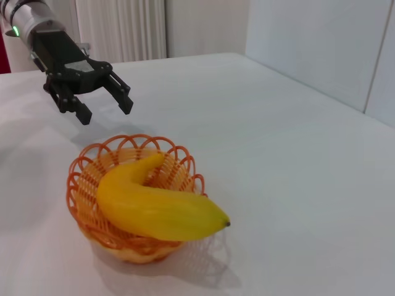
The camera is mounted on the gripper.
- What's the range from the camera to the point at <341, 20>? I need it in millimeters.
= 605
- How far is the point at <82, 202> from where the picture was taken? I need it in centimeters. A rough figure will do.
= 33
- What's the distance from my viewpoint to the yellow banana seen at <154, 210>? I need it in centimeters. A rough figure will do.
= 27
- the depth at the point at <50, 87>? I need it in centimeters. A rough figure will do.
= 45
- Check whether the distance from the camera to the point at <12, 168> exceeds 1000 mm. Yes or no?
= No
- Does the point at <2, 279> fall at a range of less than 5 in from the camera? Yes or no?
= No
